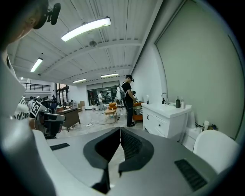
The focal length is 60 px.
- Estimate how far from the lens the cabinet located at <165, 119> is. Use m. Round it.
- 0.6 meters
- Compare the depth of the spot at pixel <146, 52> and the spot at pixel <116, 52>; which is closer to the camera?
- The spot at pixel <146, 52>
- Of the spot at pixel <101, 71> and the spot at pixel <163, 73>, which has the smaller depth?
- The spot at pixel <163, 73>
- Please estimate how far the cabinet located at <165, 119> lies from the spot at pixel <163, 73>. Use m. Round it.
- 1.2 meters
